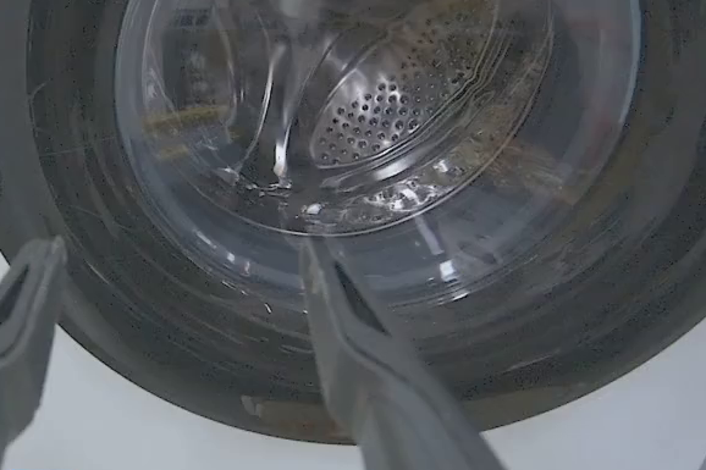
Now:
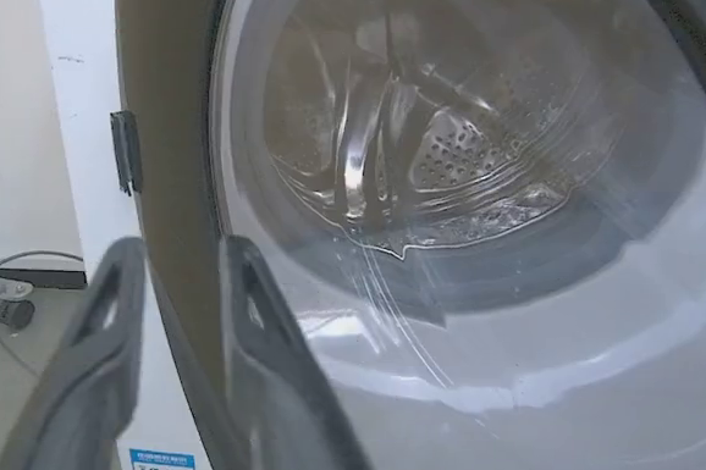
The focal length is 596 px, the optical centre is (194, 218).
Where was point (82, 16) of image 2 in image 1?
out of view
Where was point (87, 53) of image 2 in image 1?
out of view
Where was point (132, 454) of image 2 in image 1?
out of view
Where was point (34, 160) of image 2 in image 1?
out of view
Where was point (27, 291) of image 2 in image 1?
out of view
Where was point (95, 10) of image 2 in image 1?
out of view
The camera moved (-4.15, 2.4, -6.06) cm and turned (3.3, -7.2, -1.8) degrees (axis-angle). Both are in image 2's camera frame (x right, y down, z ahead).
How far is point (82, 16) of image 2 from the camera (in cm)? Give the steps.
Same point in image 1: out of view, so can't triangulate
Depth ≈ 42.6 cm
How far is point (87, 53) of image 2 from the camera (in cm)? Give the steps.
Same point in image 1: out of view, so can't triangulate
Depth ≈ 43.7 cm
